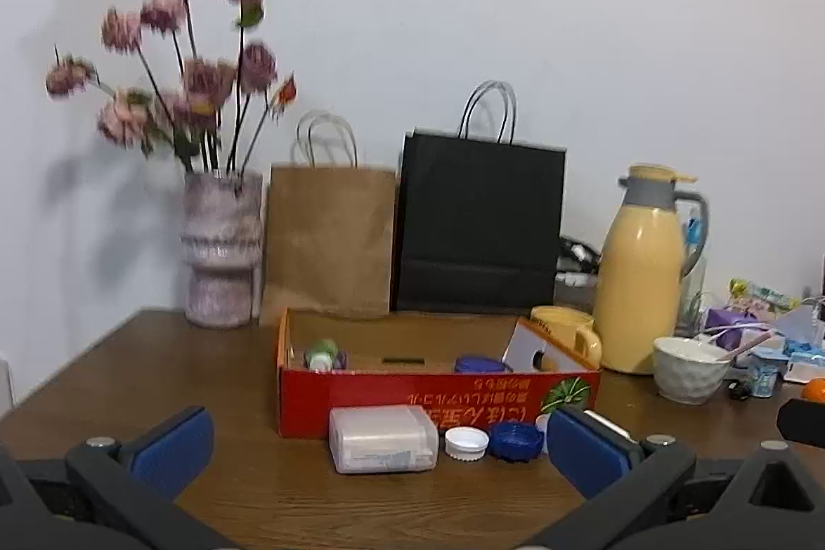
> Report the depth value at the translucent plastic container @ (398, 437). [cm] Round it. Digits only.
42
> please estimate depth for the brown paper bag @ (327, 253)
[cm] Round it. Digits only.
82
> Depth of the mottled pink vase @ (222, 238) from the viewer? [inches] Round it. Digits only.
30
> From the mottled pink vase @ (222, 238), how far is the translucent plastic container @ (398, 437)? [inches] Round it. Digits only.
18
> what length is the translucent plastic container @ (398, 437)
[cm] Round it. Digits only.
9
